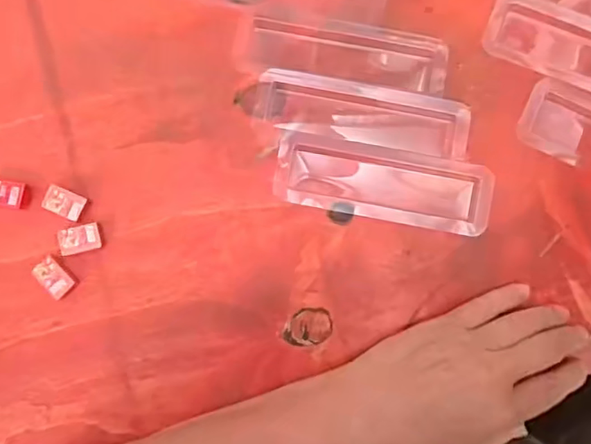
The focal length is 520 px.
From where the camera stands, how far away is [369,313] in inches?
13.47

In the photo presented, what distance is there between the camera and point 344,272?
34.3 centimetres

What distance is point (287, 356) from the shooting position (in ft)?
1.111

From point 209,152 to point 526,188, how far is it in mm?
210

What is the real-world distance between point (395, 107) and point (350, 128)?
0.110ft

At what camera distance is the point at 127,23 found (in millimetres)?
352

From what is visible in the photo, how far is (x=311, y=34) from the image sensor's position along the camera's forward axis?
35.1 centimetres

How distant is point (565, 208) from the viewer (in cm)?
34.6

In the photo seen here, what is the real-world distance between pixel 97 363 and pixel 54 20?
0.746 feet

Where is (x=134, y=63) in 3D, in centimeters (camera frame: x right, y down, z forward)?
(-10.9, -10.7, 35.2)

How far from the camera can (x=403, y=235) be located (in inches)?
13.59

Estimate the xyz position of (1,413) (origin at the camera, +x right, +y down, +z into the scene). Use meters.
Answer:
(-0.186, 0.121, 0.330)

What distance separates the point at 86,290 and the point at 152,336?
2.04 inches

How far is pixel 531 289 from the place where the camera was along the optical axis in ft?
1.122

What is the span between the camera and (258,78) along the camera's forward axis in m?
0.346

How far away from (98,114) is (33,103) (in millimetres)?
41

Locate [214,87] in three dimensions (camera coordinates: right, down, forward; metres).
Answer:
(-0.054, -0.089, 0.346)

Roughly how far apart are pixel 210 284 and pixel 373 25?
20.4cm
